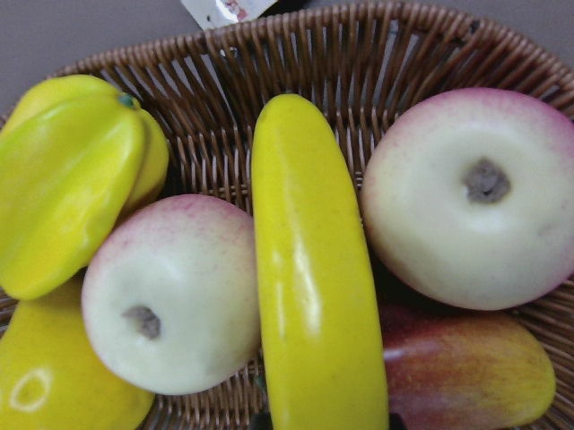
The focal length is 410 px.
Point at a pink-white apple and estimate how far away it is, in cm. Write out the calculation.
Position in the image: (467, 196)
Edges: (467, 89), (467, 307)
Size in the image = 307 - 89 = 218 px
True size ≈ 7.4 cm
Distance from the camera = focal length × true size / size in the image = 410 × 7.4 / 218 = 13.9 cm
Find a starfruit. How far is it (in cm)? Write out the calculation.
Position in the image: (84, 156)
Edges: (84, 75), (84, 266)
Size in the image = 266 - 75 = 191 px
True size ≈ 7.4 cm
Distance from the camera = focal length × true size / size in the image = 410 × 7.4 / 191 = 15.9 cm
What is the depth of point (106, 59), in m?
0.173
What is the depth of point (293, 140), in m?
0.145
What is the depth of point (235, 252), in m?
0.155
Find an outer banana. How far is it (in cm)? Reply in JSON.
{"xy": [317, 300], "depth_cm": 12.2}
